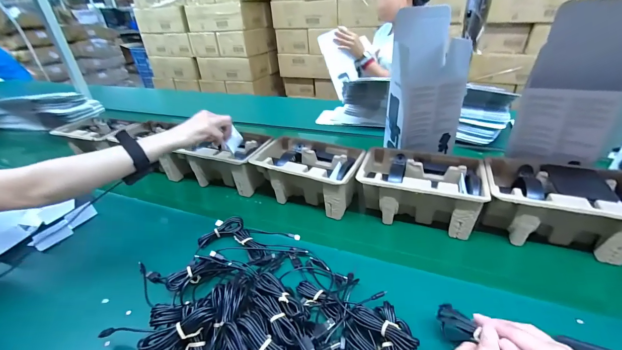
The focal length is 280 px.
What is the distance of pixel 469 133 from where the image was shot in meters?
0.837

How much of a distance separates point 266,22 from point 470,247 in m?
2.094

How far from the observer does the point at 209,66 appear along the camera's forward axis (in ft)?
7.230

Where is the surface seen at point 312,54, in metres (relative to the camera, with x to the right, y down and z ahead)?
(0.013, -0.882, 2.076)

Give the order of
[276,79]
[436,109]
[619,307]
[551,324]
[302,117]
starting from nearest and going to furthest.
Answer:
[551,324]
[619,307]
[436,109]
[302,117]
[276,79]

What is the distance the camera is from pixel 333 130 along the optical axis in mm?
1007

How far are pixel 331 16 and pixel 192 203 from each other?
5.322ft

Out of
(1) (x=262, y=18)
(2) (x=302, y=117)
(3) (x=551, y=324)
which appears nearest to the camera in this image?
(3) (x=551, y=324)

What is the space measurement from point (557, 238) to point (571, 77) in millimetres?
334

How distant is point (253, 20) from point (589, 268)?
83.45 inches

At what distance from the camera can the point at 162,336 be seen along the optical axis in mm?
350

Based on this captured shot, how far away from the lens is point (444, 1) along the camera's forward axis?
1599mm

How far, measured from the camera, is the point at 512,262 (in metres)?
0.510

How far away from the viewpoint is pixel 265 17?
2.075 metres

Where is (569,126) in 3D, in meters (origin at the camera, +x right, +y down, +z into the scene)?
(0.504, -0.095, 0.553)

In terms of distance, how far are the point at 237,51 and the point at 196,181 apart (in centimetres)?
154.2

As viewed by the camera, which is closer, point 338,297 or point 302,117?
point 338,297

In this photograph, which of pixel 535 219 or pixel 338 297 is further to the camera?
pixel 535 219

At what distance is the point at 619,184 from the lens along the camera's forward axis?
484 mm

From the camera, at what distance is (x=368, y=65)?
1.253m

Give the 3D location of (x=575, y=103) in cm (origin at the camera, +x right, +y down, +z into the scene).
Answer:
(49.9, -13.5, 53.4)

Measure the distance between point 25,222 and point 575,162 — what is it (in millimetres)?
1123

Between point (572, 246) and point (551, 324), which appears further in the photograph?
point (572, 246)
